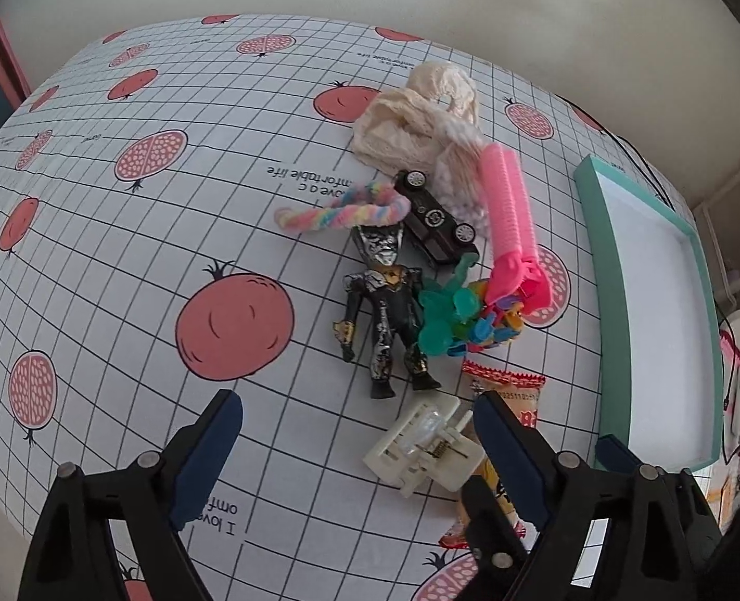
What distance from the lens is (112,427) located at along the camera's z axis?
0.132 meters

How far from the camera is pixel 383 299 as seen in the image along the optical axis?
0.505 ft

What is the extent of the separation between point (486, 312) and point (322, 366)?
0.289 feet

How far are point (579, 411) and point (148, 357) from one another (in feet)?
0.912

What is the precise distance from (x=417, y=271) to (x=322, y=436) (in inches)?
3.93

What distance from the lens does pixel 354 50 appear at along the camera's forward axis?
0.948 ft

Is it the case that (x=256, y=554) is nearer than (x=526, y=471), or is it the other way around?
(x=526, y=471)

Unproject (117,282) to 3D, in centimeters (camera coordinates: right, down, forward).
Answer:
(-16.6, -1.3, 16.3)

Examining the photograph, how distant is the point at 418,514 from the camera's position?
5.66 inches

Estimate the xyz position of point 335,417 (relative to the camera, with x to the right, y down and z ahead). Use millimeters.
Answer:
(-18, 61, 157)

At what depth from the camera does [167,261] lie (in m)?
0.173

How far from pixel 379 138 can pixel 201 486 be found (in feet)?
0.739

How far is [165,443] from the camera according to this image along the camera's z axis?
13.7 cm

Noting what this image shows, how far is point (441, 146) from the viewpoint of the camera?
19.4 centimetres

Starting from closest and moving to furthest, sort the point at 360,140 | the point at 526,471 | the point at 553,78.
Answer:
the point at 526,471, the point at 360,140, the point at 553,78

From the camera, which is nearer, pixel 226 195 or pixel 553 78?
pixel 226 195

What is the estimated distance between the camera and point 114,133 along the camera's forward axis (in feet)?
0.685

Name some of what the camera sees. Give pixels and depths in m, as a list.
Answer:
- grid-printed tablecloth [149, 262]: 0.171 m
